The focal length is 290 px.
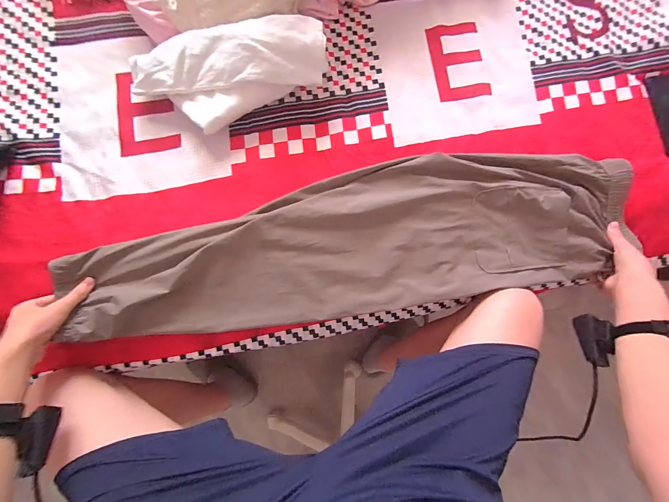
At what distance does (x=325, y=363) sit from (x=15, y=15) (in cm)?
108.9

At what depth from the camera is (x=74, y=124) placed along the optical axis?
1.719 feet

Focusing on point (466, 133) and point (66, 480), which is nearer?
point (66, 480)

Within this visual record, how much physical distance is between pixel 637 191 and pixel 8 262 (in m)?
1.175

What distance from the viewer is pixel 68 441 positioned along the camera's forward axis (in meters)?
0.395

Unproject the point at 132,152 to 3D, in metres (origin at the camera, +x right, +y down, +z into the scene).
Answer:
(-0.361, -0.177, 0.524)

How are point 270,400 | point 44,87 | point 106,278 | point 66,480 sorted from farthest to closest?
point 270,400 > point 44,87 > point 106,278 > point 66,480

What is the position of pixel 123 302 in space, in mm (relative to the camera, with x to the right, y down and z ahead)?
(-334, 81, 464)

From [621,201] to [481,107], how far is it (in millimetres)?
308

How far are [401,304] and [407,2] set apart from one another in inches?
23.77

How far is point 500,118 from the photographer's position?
56.4 cm

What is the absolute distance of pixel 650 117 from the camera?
56.9 cm

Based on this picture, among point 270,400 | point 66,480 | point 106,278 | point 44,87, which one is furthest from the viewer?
point 270,400

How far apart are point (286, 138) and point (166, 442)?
55.2 centimetres

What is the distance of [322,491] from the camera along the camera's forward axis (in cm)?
39.2

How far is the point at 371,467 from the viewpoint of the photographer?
15.83 inches

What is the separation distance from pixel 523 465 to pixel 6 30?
5.405 ft

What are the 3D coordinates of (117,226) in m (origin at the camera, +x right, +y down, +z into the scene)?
(-0.384, -0.043, 0.518)

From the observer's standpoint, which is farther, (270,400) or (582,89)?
(270,400)

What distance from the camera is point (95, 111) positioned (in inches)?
20.72

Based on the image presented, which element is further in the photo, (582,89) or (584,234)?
(582,89)

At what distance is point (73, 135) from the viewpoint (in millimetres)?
523

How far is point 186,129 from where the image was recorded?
0.535 meters
